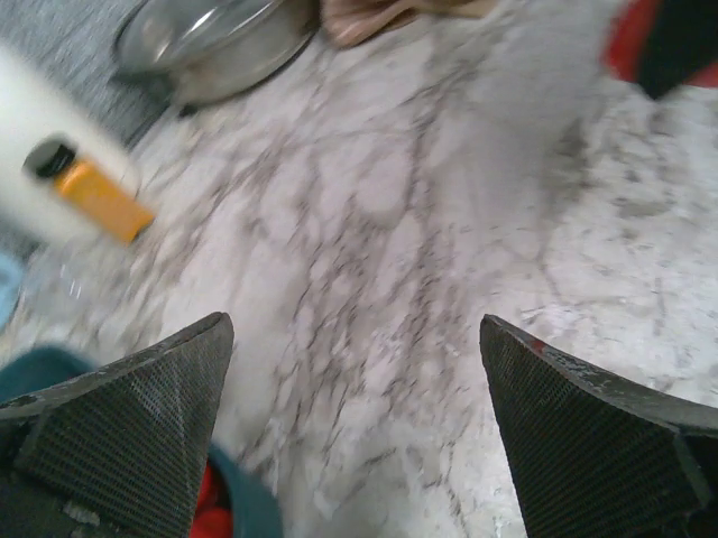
- Report the distance the brown cloth at x=350, y=21 lies ahead of the fingertips along the gripper's heading. Use inches.
- 16.7 inches
